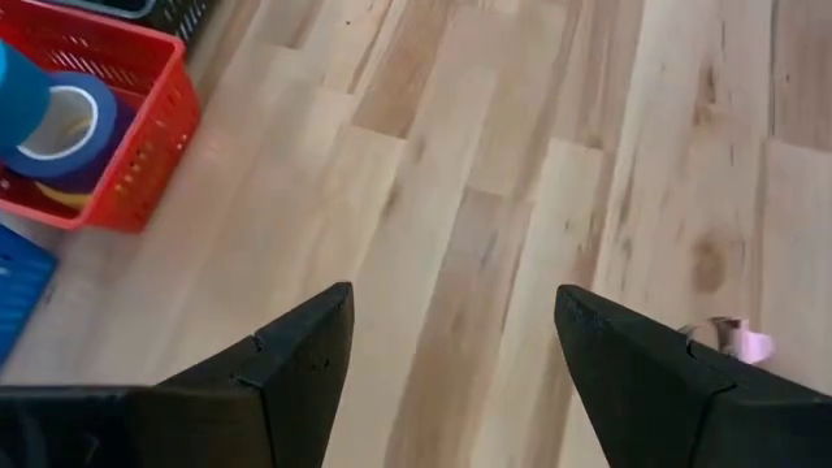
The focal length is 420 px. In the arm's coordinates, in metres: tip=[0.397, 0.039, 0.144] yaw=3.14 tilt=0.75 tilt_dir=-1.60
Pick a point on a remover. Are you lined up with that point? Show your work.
Remover: pixel (750, 343)
Going straight down, the gripper lands at: (432, 367)
Gap right in the picture ≈ 0.162 m
Gap up in the picture ≈ 0.008 m
Picture right, in the arm's axes = (cos(yaw), sin(yaw)) = (cos(3.14), sin(3.14)) = (-1.000, 0.002)
Picture up, in the arm's axes = (-sin(yaw), cos(yaw)) = (-0.002, -1.000)
Move = gap right * picture right + gap up * picture up = 0.162 * (-1.000, 0.002) + 0.008 * (-0.002, -1.000) = (-0.162, -0.008) m
Target = tip + move = (0.397, 0.039) + (-0.162, -0.008) = (0.235, 0.031) m
Distance to move = sqrt((-0.162)^2 + (-0.008)^2) = 0.162 m
Lined up (within 0.02 m)? 0.162 >= 0.02, so no
